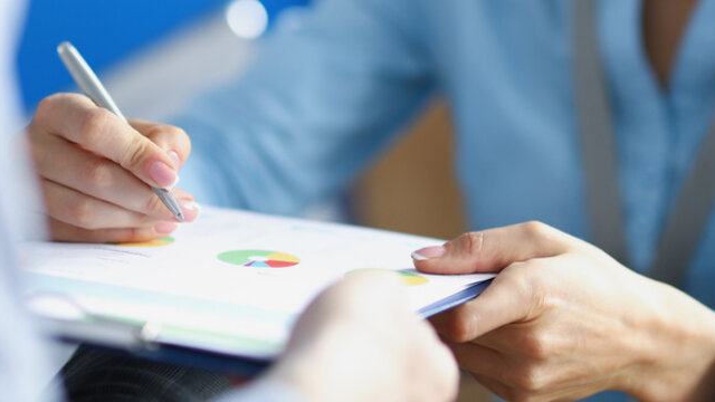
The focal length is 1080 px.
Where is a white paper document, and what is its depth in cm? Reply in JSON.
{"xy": [230, 276], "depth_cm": 57.9}
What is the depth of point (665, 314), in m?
0.695
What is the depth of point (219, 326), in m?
0.512
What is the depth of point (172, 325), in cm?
51.3
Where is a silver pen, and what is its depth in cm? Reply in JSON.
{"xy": [107, 104], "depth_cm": 66.8}
